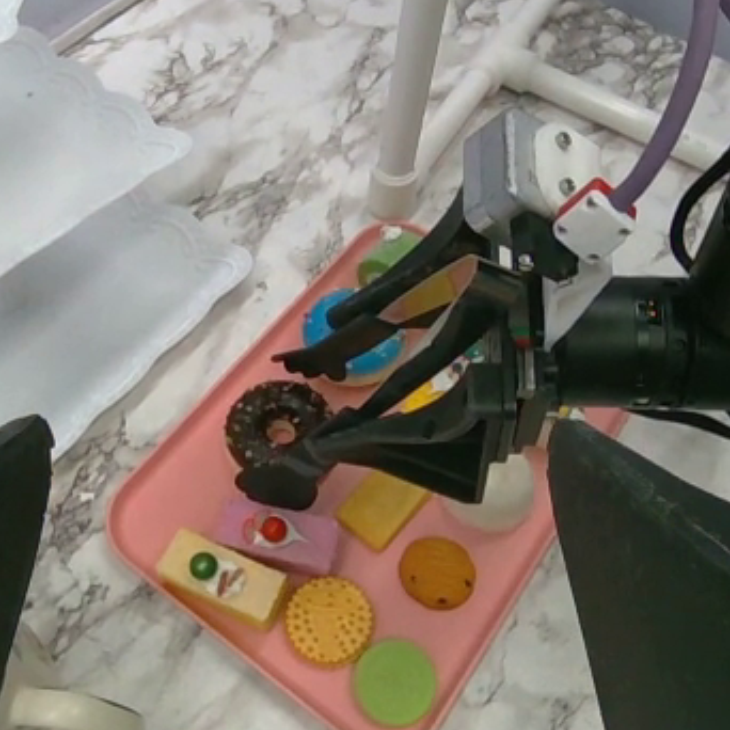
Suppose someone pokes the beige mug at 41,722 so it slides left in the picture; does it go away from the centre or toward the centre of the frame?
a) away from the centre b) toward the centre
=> a
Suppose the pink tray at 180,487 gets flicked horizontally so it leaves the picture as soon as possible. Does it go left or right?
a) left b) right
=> a
